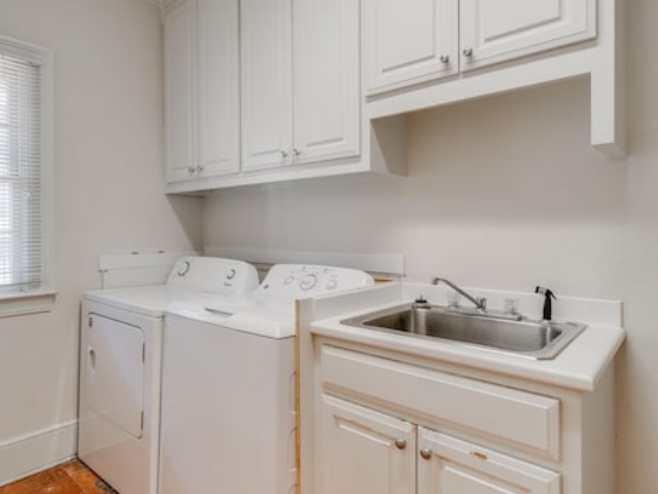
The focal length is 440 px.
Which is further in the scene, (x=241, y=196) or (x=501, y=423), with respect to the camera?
(x=241, y=196)

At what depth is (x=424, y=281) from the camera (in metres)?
1.96

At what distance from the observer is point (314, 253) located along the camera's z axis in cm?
232

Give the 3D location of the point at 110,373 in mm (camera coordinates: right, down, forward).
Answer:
(-1063, 613, 2036)

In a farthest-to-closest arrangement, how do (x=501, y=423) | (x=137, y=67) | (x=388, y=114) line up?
(x=137, y=67), (x=388, y=114), (x=501, y=423)

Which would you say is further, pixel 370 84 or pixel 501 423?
pixel 370 84

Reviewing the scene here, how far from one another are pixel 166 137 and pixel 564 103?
2113 millimetres

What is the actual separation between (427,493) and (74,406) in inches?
77.1

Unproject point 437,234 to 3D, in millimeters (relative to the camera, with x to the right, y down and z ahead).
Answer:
(452, -54, 1918)

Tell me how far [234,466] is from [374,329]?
2.31 ft

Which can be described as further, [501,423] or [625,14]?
[625,14]

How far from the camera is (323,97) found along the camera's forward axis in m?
1.83

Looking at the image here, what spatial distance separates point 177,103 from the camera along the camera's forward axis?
252 cm

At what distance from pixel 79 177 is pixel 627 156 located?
96.5 inches

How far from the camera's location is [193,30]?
2.38 meters

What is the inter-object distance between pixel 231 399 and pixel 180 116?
1.72 meters

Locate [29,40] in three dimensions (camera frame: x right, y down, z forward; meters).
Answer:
(-1.53, -1.05, 2.03)

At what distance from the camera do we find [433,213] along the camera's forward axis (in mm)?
1927

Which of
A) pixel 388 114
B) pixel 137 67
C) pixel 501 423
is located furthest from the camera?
pixel 137 67

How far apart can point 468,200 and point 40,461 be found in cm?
245

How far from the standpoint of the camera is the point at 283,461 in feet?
4.79

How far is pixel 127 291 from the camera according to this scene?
7.58 feet

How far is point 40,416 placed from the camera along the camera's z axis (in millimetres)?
2160
